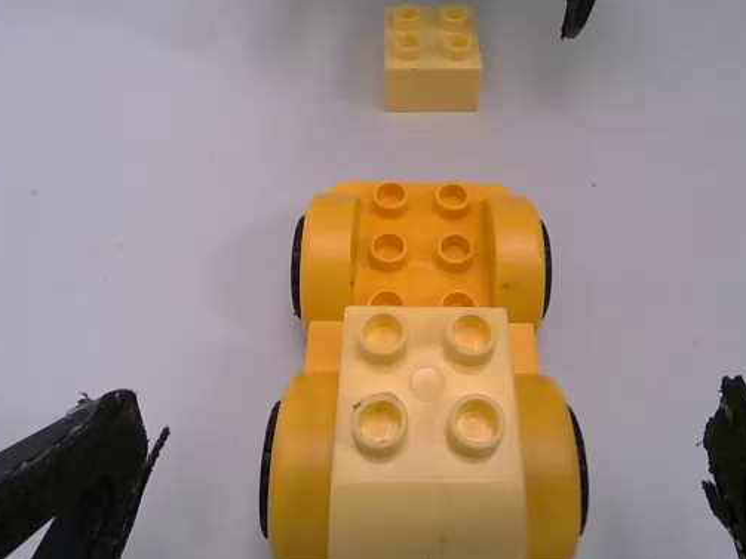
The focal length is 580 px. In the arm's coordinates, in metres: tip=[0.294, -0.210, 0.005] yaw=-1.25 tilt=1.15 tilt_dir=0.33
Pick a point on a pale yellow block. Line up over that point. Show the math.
Pale yellow block: pixel (427, 509)
Spot straight below the gripper: (424, 435)
Gap right in the picture ≈ 0.000 m
Gap up in the picture ≈ -0.012 m
Picture right, in the arm's axes = (cos(yaw), sin(yaw)) = (cos(-1.25), sin(-1.25)) = (0.315, -0.949)
Picture up, in the arm's axes = (-sin(yaw), cos(yaw)) = (0.949, 0.315)
Move = gap right · picture right + gap up · picture up = 0.000 · (0.315, -0.949) + (-0.012) · (0.949, 0.315) = (-0.011, -0.004) m
Goal = tip + move = (0.294, -0.210) + (-0.011, -0.004) = (0.283, -0.214) m
Distance to move = √((-0.011)² + (-0.004)²) = 0.012 m
Lined up before moving (within 0.02 m)? 0.012 < 0.02, so yes
